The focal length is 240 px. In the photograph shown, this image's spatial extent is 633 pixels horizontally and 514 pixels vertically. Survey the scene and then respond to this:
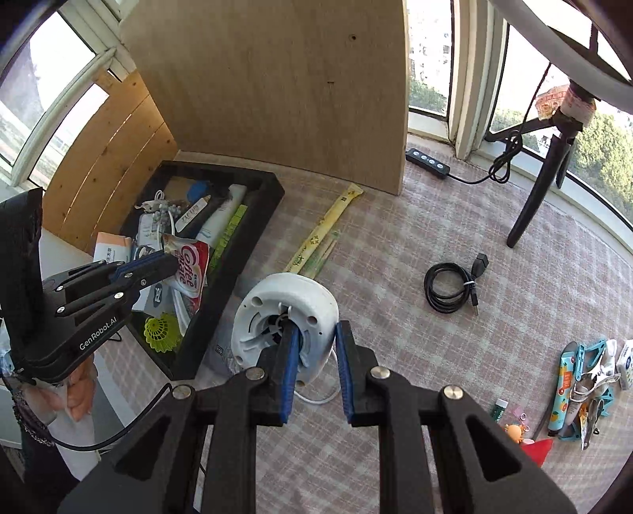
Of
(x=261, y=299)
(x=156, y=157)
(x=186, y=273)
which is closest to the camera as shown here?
(x=261, y=299)

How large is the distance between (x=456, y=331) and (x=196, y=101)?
537 mm

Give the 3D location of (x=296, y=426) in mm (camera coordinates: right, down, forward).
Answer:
(-25, 197, 246)

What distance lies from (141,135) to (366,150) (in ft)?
1.799

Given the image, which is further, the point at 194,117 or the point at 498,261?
the point at 194,117

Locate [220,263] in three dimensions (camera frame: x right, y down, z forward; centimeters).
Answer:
(-12.4, -0.1, 29.5)

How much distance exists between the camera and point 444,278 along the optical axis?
260 millimetres

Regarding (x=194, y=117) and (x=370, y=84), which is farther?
(x=194, y=117)

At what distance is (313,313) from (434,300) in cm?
19.7

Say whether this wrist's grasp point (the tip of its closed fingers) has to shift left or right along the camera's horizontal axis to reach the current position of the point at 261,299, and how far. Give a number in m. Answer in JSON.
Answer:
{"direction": "left", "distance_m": 0.028}

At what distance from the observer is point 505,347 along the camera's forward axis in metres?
0.211

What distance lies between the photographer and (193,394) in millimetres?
64

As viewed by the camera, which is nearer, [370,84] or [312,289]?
[312,289]

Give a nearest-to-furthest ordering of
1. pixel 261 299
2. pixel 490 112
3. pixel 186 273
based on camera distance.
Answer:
1. pixel 261 299
2. pixel 186 273
3. pixel 490 112

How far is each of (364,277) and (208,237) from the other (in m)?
0.232

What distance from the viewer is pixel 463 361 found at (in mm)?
223

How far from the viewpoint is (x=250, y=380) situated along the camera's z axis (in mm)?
72

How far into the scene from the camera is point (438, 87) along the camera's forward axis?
0.862 feet

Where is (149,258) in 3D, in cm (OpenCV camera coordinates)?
(-13.7, -0.4, 16.4)

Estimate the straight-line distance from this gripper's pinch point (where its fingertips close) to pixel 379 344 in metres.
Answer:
0.155

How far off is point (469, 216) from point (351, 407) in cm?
30.2

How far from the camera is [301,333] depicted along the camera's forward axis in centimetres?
11.0

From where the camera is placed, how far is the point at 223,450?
4.3 centimetres

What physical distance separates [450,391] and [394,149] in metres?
0.261

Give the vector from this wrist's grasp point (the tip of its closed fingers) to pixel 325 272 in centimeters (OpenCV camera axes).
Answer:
(0.9, -2.5, 17.4)

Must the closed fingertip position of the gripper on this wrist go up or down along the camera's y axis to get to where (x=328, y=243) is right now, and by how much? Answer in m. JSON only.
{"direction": "up", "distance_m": 0.062}

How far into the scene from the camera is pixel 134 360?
1.133ft
